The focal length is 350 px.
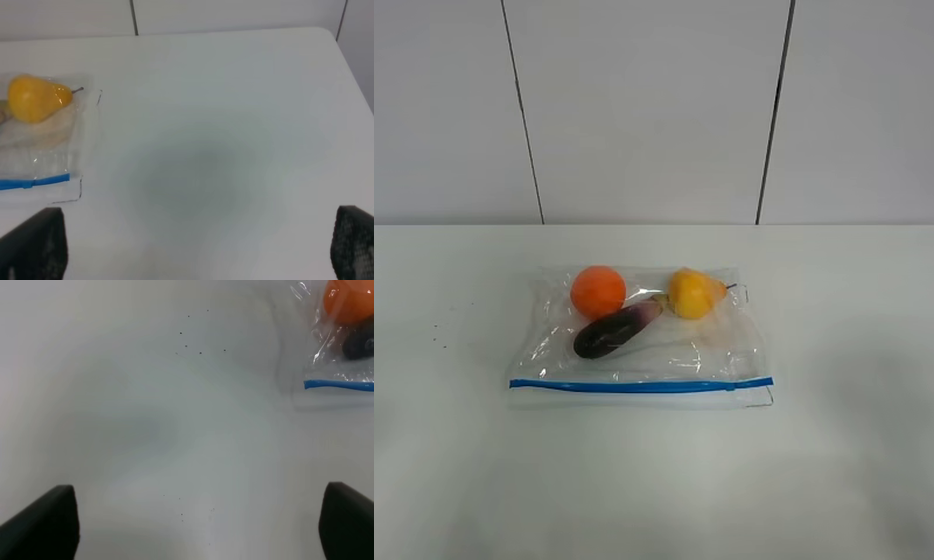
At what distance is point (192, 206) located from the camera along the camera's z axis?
0.428 metres

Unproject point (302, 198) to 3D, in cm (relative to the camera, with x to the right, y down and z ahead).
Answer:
(14.0, 6.8, 42.4)

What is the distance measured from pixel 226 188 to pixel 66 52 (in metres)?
0.426

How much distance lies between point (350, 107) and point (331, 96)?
3.2cm

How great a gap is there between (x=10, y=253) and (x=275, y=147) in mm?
425

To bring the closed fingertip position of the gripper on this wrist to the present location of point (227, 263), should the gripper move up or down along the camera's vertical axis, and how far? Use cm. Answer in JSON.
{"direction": "down", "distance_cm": 9.9}

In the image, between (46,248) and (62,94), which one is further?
(62,94)

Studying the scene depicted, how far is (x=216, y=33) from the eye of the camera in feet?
2.213

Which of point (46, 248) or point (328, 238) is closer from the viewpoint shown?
point (46, 248)

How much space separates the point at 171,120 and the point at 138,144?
2.55 inches

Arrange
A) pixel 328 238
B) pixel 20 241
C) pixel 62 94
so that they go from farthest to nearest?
pixel 62 94, pixel 328 238, pixel 20 241

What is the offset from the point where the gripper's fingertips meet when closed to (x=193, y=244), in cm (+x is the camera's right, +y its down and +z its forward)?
(0.4, 8.4, 27.6)

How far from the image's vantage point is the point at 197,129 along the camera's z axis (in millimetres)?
512

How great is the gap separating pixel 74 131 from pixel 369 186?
0.406 metres

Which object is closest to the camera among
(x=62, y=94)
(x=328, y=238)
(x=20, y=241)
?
(x=20, y=241)

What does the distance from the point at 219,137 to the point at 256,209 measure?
0.410 ft

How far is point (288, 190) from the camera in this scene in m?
0.434

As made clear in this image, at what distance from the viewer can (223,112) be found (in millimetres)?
532

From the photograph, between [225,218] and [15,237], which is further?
[225,218]

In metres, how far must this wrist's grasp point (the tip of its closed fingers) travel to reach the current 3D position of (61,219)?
0.046

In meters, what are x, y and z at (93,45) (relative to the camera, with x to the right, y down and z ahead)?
(-0.178, -0.187, 0.681)

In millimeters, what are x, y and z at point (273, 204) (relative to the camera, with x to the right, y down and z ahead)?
(104, 74, 422)

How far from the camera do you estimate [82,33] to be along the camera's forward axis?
2.333ft

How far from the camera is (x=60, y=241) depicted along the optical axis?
0.116 metres

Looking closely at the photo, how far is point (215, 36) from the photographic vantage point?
66.9 cm

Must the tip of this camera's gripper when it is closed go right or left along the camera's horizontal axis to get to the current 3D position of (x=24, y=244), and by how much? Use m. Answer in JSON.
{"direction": "left", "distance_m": 0.047}

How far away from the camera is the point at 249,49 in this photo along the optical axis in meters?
0.633
